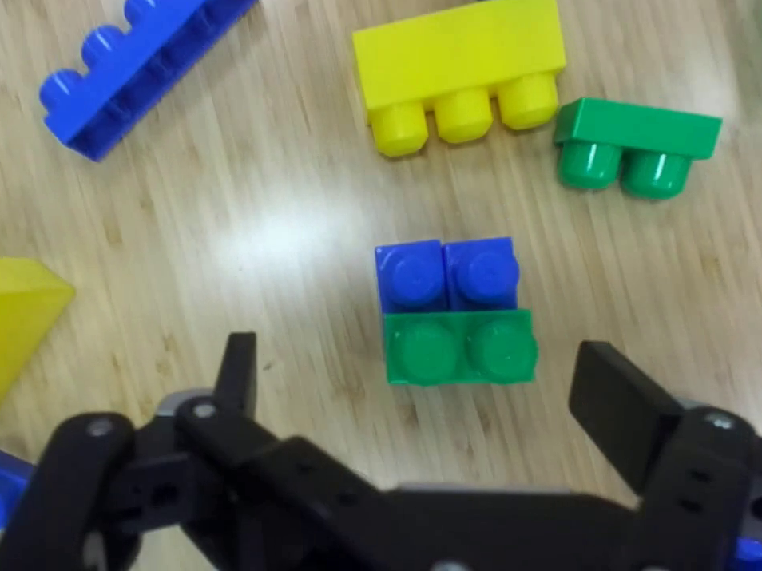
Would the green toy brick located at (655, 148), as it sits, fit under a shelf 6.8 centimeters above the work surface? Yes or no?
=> Yes
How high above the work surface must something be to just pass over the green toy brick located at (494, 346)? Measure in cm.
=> Approx. 8.0 centimeters
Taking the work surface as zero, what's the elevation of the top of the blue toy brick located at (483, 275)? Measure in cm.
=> Approx. 6.6 centimeters
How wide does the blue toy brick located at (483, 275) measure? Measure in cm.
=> Approx. 3.1 centimeters
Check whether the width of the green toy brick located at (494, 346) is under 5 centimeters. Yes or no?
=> Yes
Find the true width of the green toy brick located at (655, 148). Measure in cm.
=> Approx. 4.2 centimeters
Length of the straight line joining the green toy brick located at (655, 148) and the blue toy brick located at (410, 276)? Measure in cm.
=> Approx. 13.1 centimeters
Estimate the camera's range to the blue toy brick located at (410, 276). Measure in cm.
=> Approx. 25.8 centimeters
